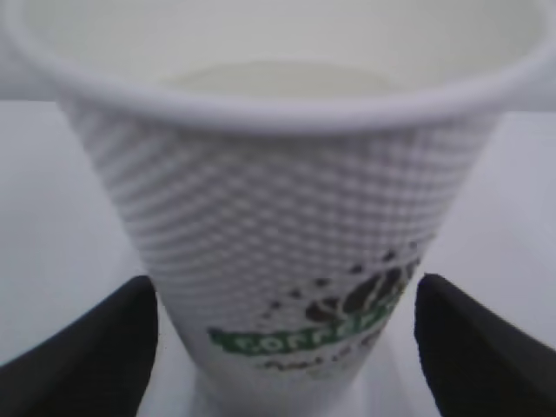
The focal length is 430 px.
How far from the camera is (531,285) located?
177mm

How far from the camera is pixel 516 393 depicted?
0.07m

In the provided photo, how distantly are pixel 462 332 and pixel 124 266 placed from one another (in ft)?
0.45

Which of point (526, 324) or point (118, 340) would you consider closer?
point (118, 340)

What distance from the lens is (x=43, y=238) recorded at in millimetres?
193

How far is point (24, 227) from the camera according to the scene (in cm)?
19.8

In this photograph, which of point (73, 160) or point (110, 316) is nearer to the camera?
point (110, 316)

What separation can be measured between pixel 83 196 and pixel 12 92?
0.14 meters

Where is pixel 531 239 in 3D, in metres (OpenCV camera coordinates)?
(0.116, 0.021, 0.198)

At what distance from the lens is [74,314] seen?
0.533 feet

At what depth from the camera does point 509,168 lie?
24.2cm

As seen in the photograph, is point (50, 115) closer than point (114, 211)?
No

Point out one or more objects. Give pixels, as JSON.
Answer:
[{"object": "cup", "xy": [278, 226]}]

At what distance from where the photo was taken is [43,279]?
0.575 feet

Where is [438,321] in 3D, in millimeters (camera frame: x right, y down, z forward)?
(37, 29, 99)

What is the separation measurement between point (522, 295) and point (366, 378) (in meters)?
0.08

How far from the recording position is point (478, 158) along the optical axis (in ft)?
0.81

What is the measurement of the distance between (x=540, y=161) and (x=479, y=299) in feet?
0.40
